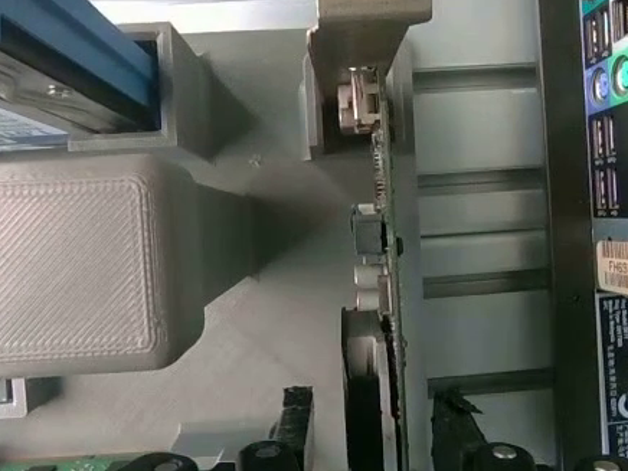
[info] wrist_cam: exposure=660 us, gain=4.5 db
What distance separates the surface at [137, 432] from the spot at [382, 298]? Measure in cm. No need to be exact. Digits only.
13

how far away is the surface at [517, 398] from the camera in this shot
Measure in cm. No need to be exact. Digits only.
22

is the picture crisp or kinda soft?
kinda soft and a bit grainy

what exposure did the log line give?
660 us

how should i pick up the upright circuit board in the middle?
gently, by its edges

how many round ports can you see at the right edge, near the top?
there are two round ports, one purple and one green.

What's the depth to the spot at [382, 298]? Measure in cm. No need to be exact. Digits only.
14

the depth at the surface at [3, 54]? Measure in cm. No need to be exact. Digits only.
10

